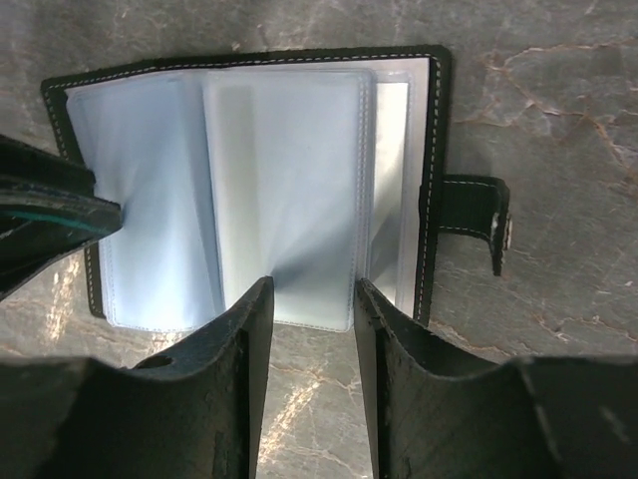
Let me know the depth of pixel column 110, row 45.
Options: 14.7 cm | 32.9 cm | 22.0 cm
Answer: 14.7 cm
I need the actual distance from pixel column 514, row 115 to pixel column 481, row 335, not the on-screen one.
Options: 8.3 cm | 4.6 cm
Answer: 8.3 cm
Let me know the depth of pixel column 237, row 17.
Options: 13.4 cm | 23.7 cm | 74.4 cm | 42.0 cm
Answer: 13.4 cm
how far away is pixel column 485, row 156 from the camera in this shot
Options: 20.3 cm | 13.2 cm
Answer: 13.2 cm
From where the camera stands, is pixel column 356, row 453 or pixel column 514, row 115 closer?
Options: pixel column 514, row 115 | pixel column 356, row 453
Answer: pixel column 514, row 115
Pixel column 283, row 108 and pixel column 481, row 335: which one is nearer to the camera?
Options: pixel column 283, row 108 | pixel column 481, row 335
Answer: pixel column 283, row 108
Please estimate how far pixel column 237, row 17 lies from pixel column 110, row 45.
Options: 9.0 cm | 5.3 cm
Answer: 5.3 cm
